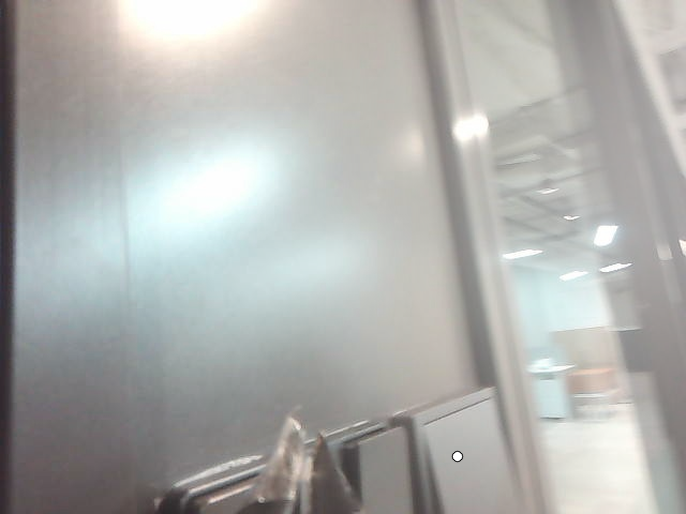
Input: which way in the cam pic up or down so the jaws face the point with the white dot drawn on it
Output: down
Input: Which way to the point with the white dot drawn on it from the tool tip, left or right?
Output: right
